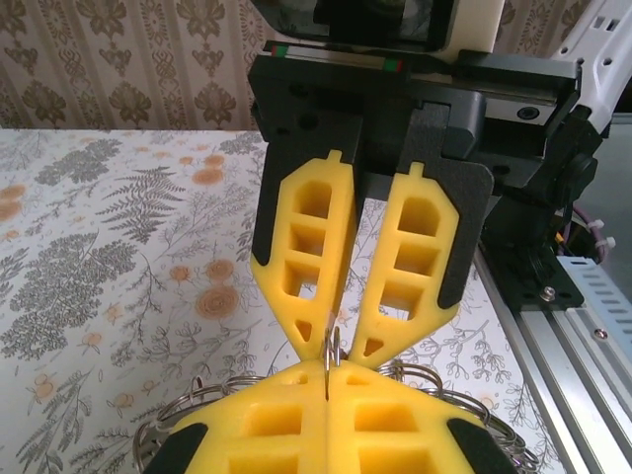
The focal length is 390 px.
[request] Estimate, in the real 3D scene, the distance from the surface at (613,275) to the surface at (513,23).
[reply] 0.412 metres
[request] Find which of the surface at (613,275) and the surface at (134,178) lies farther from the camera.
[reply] the surface at (134,178)
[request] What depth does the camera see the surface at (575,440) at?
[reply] 0.266 metres
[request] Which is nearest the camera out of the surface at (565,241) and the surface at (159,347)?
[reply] the surface at (159,347)
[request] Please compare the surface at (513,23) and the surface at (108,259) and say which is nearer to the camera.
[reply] the surface at (108,259)
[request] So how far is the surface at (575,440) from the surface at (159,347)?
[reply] 0.319 metres
